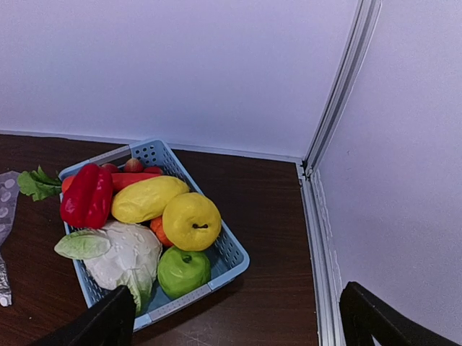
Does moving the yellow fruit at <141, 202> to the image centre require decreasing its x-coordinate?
no

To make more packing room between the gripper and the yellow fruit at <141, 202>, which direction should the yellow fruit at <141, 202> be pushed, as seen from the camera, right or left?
left

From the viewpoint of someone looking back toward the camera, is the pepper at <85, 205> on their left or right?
right

